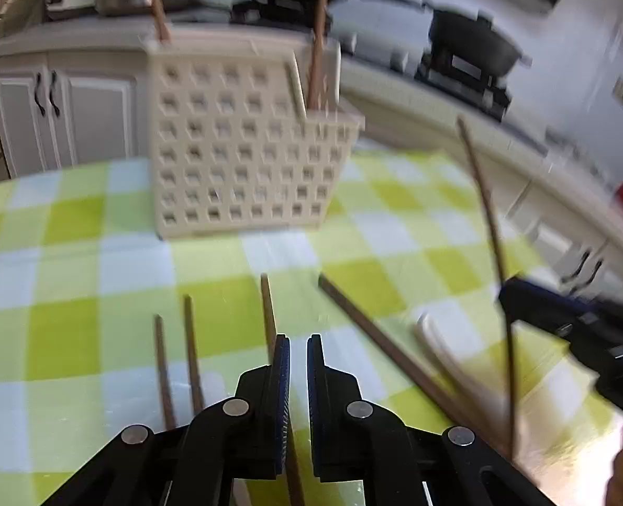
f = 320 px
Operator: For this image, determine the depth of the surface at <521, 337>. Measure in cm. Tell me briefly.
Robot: In this image, the depth of the surface at <521, 337> is roughly 26.2 cm.
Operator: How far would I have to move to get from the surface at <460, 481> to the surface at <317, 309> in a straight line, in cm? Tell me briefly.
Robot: The distance of the surface at <460, 481> from the surface at <317, 309> is about 17.6 cm.
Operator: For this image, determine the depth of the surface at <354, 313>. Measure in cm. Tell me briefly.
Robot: The surface at <354, 313> appears at a camera distance of 23.1 cm.
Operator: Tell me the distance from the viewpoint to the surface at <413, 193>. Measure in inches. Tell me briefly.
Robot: The range from the camera to the surface at <413, 193> is 15.1 in.
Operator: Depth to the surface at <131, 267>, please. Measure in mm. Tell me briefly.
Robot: The surface at <131, 267> has a depth from the camera of 205 mm.
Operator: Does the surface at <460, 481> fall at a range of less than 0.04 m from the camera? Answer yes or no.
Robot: no
